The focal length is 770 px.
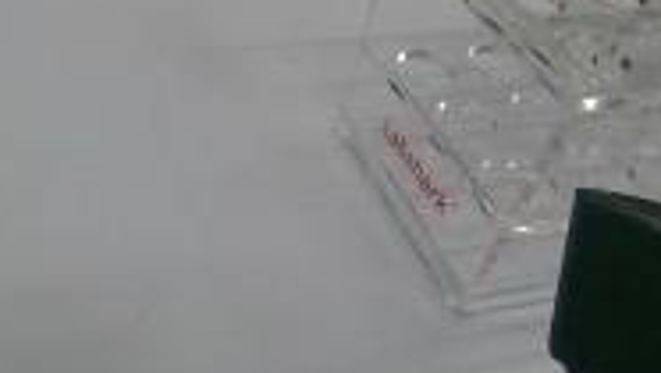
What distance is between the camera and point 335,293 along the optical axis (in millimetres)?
210

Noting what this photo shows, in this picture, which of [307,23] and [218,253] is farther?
[307,23]

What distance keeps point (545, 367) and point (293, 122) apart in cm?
10.7

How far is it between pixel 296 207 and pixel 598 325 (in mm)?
136

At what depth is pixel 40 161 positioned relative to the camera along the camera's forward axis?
0.22m

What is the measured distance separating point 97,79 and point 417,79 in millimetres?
105

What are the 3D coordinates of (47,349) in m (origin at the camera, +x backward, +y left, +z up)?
(-0.176, 0.067, -0.039)

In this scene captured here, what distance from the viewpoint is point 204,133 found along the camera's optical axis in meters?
0.25

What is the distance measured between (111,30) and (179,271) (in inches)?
4.65

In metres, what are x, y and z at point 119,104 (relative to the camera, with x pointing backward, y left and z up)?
(-0.248, 0.070, 0.027)

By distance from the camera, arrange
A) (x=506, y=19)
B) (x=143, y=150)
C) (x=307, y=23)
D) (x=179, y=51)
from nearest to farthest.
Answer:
(x=506, y=19) → (x=143, y=150) → (x=179, y=51) → (x=307, y=23)

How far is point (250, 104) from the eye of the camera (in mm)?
262

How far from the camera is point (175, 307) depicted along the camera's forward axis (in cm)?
19.4

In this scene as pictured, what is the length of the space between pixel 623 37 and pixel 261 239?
0.10 meters

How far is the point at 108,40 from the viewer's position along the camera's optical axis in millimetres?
273

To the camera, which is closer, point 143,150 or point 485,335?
point 485,335

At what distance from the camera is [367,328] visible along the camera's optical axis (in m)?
0.20

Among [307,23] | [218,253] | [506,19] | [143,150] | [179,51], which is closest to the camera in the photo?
[506,19]

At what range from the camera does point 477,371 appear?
202 mm

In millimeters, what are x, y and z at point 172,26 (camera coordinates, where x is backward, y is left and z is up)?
(-287, 60, 60)

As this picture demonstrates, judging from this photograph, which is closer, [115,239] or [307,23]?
[115,239]

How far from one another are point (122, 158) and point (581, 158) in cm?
12.6

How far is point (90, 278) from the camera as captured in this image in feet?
0.64
